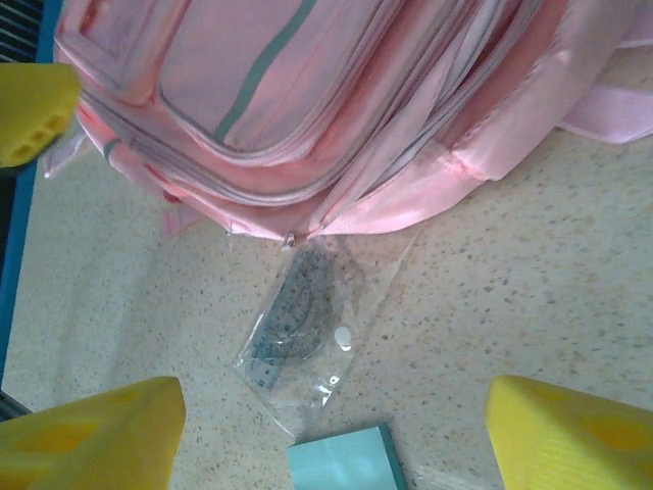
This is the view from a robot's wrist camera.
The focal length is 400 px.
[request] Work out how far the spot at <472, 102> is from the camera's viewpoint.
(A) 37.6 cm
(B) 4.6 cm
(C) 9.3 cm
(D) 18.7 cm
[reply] (D)
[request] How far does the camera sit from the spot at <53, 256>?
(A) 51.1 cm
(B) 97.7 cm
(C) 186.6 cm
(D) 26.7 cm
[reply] (A)
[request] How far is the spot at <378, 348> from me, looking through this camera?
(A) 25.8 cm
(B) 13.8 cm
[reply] (A)
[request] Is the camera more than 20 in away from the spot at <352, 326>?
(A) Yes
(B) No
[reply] (B)
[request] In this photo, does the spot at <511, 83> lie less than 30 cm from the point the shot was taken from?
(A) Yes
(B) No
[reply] (A)
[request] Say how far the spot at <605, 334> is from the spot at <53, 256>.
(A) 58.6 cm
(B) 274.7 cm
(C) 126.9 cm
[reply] (A)
